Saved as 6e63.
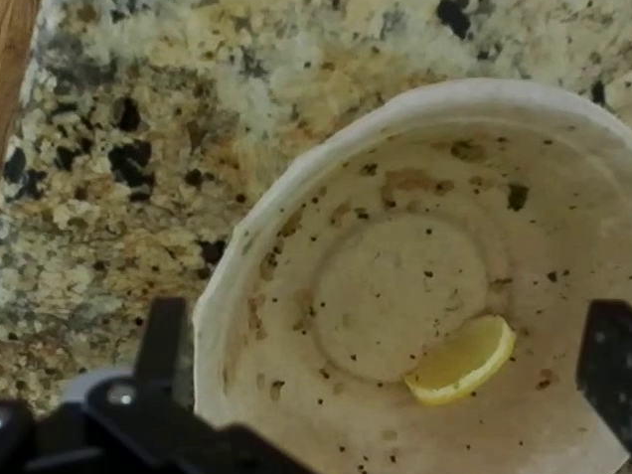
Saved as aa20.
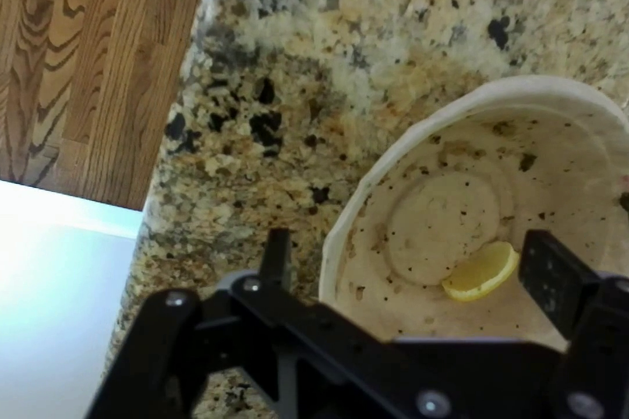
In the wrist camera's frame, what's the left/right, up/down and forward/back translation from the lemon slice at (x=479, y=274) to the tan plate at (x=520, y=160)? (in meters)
Right: 0.021 m, up: 0.075 m, back: 0.016 m.
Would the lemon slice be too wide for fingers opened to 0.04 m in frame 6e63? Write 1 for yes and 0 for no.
0
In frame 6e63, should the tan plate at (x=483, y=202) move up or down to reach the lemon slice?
Down.
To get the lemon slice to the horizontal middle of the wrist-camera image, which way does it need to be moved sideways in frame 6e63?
Left.
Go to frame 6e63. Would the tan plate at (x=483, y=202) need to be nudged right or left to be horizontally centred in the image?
Left.
